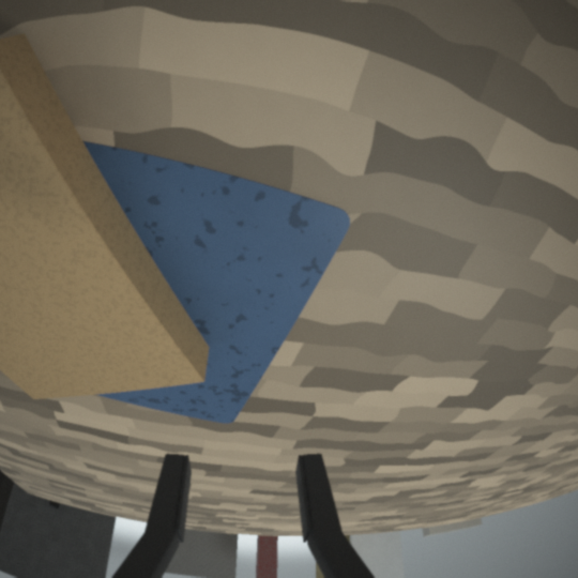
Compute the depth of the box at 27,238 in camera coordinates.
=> 15.0 centimetres or so.
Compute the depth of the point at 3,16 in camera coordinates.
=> 10.3 centimetres or so.
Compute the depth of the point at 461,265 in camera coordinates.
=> 18.4 centimetres or so.
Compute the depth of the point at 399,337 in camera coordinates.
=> 22.8 centimetres or so.
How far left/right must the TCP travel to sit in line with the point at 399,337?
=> Around 10.6 centimetres to the right.
